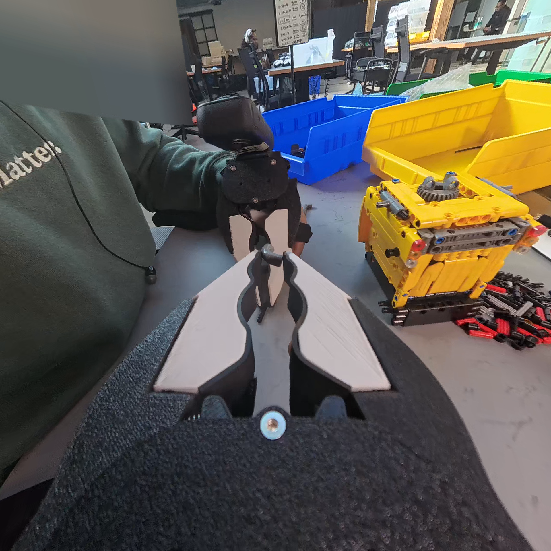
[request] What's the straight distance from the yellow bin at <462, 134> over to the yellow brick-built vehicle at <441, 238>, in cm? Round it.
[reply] About 49 cm
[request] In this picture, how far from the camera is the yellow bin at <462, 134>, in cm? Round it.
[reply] About 47 cm
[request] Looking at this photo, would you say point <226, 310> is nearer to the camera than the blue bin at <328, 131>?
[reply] Yep
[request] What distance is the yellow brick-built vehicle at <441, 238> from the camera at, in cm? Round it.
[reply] About 16 cm
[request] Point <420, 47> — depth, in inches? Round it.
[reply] About 106 in
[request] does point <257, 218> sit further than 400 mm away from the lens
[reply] Nope
